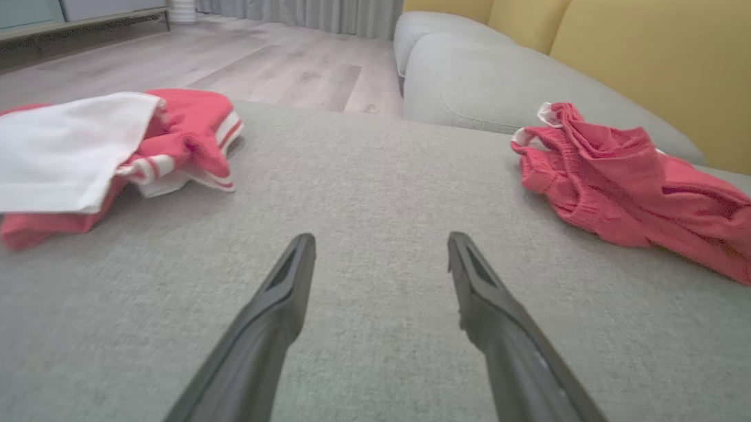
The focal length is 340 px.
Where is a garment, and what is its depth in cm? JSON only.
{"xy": [641, 187], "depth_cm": 21.2}
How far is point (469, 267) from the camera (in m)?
0.09
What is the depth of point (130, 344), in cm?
14.8
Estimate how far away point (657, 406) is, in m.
0.15
